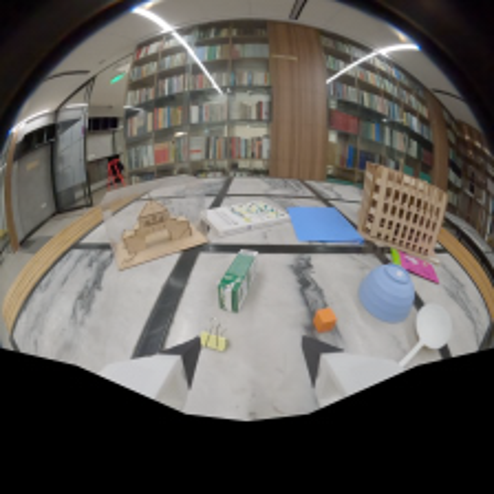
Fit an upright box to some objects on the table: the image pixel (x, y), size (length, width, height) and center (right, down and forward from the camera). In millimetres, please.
- yellow binder clip: [212, 338]; [46, 45, 17]; [-46, 140, 278] mm
- orange cube: [325, 318]; [31, 29, 31]; [130, 127, 290] mm
- green and white box: [237, 281]; [128, 42, 56]; [-11, 66, 369] mm

